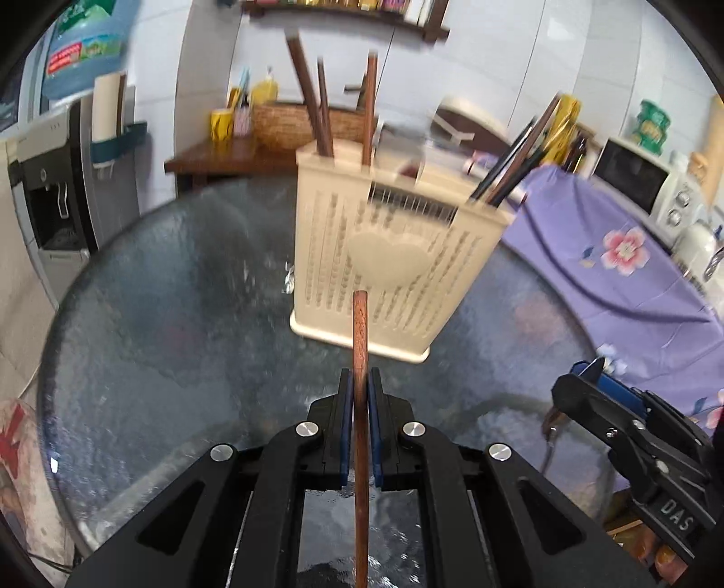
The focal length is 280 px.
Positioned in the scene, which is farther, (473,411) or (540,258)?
(540,258)

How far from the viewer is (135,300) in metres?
0.226

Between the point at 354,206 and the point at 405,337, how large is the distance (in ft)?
0.408

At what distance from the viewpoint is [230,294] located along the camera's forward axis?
267mm

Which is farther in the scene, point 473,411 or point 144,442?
point 473,411

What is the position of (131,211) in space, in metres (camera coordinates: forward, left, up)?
(0.633, 0.747, 0.301)

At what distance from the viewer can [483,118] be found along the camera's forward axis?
2.415 feet

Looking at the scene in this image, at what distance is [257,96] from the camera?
74.7 centimetres

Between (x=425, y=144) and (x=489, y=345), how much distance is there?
0.557 m

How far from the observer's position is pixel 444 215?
0.156m

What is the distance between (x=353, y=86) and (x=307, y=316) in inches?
40.31

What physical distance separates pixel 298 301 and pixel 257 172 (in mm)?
549

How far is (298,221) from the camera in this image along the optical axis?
0.175 m

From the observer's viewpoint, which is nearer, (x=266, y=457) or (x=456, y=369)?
(x=266, y=457)

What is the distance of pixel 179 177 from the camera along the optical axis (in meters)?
0.637

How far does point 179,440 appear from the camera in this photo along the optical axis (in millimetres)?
153

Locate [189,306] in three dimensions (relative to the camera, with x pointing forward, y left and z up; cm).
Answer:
(24.2, 17.4, -0.3)
